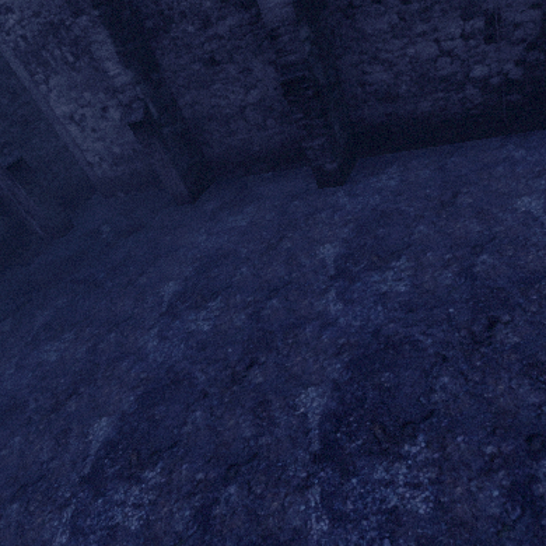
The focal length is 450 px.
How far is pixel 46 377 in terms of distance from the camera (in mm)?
8358

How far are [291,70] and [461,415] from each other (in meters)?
6.99

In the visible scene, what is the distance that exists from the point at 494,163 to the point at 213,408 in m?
6.64

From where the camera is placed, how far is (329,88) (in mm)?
9457

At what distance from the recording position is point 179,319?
8.18m

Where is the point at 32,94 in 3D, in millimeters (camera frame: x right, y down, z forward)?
(-6585, -4784, 14009)

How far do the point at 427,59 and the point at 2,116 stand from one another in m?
11.8

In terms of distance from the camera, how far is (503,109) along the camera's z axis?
8718 mm

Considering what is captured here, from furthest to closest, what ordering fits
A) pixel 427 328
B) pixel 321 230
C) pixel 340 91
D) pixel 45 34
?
pixel 45 34
pixel 340 91
pixel 321 230
pixel 427 328

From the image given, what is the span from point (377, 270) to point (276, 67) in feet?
18.1

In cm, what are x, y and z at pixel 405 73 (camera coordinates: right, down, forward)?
(261, -377, 915)

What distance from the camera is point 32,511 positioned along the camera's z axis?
5.83 meters

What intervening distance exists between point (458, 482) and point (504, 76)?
7.48m

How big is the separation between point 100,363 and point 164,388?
186 centimetres

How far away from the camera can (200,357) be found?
7075mm

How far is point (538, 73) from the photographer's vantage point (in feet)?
26.7

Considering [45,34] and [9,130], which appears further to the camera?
[9,130]

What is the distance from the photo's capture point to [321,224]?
8.95 m

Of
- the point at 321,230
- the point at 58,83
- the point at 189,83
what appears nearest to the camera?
the point at 321,230

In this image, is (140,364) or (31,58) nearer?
(140,364)

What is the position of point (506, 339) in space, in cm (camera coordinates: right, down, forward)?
(280, 81, 508)

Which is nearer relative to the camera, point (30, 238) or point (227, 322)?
point (227, 322)

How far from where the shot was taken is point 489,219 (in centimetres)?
705
